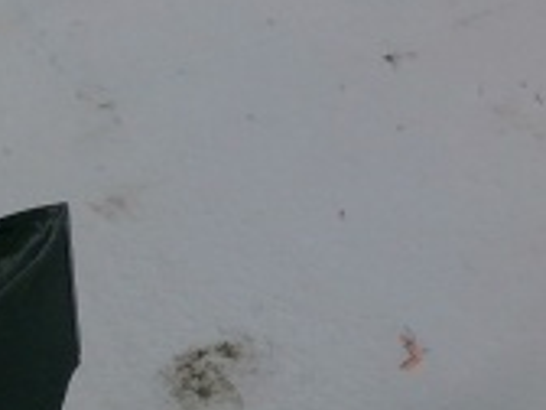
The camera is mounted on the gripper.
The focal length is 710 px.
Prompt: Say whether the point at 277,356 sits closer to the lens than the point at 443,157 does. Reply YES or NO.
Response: YES

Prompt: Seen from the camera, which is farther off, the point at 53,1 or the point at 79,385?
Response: point at 53,1

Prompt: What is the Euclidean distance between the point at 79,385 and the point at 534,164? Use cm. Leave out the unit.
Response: 16.3

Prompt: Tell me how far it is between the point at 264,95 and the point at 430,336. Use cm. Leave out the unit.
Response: 12.3

